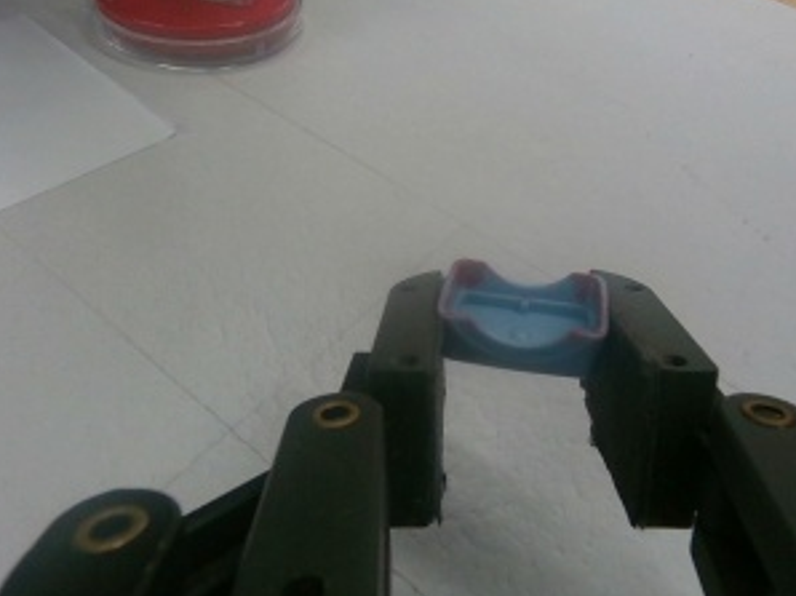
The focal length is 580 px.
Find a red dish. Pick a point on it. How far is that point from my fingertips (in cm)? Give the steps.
Where the fingertips would meet: pixel (509, 322), depth: about 11.2 cm
Red dish: pixel (193, 12), depth: about 21.8 cm
Forward = object depth - fingertip depth = 21.8 - 11.2 = 10.6 cm
Right of the fingertips: about -11.1 cm
Down from the fingertips: about -11.1 cm
Total distance = sqrt(forward^2 + right^2 + down^2) = sqrt(10.6^2 + (-11.1)^2 + (-11.1)^2) = 18.9 cm
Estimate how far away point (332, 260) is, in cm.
16.8
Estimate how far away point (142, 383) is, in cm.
13.5
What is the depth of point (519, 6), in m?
0.293
